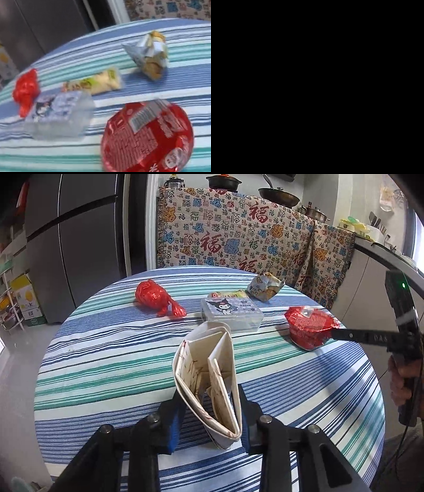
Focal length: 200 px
Is the yellow snack packet at [94, 82] further away from the camera than the red noodle cup at [147, 143]? Write 1 for yes and 0 for no.

1

How distant is the yellow snack packet at [94, 82] from the red noodle cup at [147, 143] in centimeters?

about 16 centimeters

Using depth, how far is the spot at [45, 123] from the spot at [122, 6] in centimeters?

about 78 centimeters

please estimate depth for the spot at [122, 6]
Answer in centimeters.

about 88 centimeters

please estimate depth for the spot at [23, 18]
Answer in centimeters.

about 116 centimeters

Is the spot at [142, 118] at a shallower depth than the spot at [155, 90]? Write 1 for yes and 0 for no.

1

Report the depth value at the spot at [64, 167]. Answer in centimeters.

about 21 centimeters

What is the distance between the spot at [142, 118] and the spot at [23, 18], measured point to point in centimeters?

about 124 centimeters

